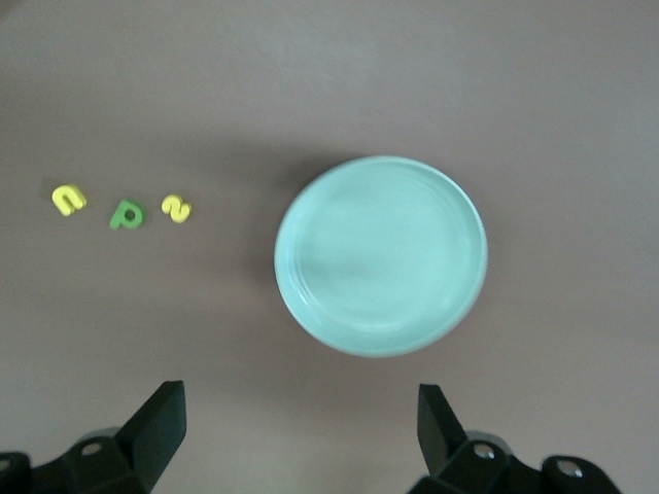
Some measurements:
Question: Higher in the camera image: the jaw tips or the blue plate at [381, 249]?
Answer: the blue plate at [381, 249]

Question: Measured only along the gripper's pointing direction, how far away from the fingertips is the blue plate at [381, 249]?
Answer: about 23.3 cm

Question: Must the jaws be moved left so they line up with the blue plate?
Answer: no

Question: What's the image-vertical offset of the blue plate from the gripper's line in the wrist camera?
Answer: up by 3.2 cm

